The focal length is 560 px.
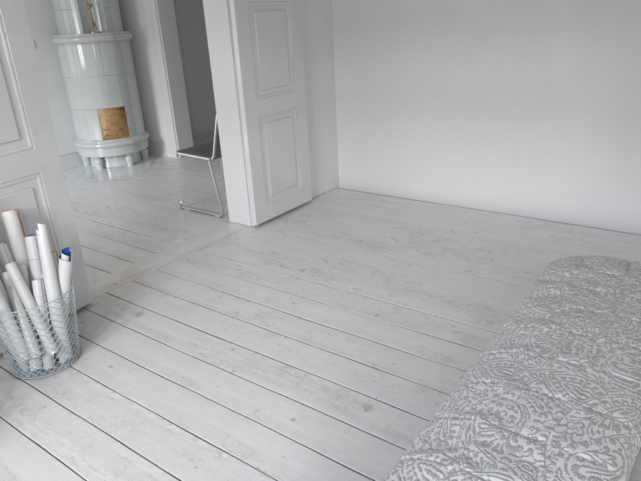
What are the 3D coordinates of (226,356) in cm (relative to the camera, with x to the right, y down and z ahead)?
(-42, 53, 248)

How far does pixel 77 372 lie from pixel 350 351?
1200 millimetres

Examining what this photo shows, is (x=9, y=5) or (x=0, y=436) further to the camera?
(x=9, y=5)

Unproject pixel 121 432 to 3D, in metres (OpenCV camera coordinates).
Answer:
(-0.73, 0.72, 2.05)

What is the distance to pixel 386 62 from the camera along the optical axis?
420cm

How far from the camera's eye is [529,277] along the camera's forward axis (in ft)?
9.95

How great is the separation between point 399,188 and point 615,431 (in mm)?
3499

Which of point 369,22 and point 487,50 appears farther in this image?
point 369,22

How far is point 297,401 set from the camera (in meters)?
2.17

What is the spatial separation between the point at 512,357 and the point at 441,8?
312 centimetres

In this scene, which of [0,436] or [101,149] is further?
[101,149]

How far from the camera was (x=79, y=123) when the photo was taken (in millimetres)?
5705

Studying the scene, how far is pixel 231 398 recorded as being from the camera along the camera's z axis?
7.22 feet

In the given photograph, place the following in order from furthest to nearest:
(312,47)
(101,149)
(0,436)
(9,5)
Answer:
(101,149) > (312,47) > (9,5) > (0,436)

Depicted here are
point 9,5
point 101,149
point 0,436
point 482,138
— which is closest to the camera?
point 0,436

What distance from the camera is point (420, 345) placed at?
97.6 inches

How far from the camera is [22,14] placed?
96.3 inches

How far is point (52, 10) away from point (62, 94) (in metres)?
0.82

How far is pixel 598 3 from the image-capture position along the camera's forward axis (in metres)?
3.27

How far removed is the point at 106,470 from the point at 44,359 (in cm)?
77

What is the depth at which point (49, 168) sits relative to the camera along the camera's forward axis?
2662 mm

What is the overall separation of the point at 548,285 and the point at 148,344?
1793 millimetres

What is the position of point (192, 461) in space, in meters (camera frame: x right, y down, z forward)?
(-0.44, 0.76, 1.90)
